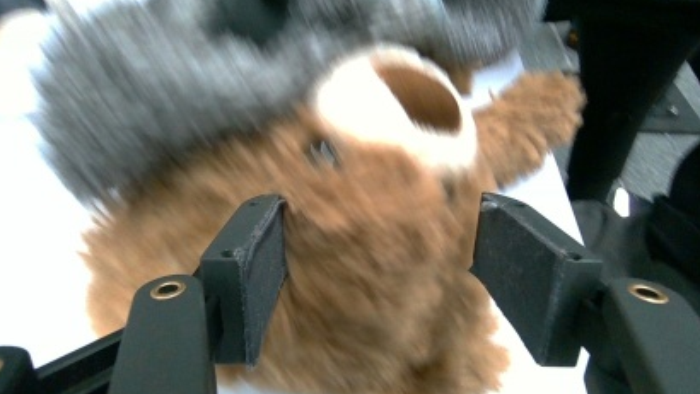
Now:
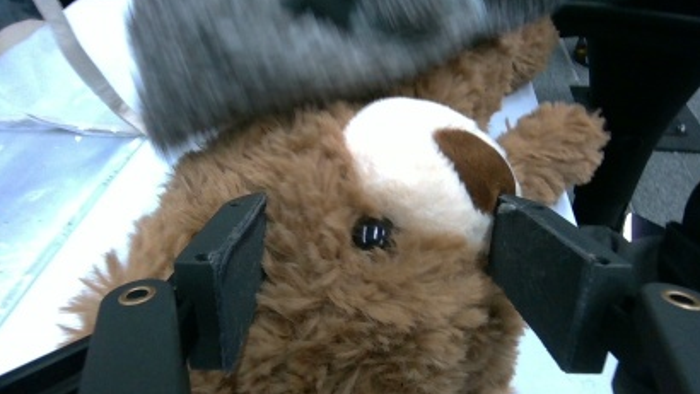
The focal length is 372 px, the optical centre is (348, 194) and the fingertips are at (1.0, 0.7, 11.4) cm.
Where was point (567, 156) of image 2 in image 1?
[546, 110]
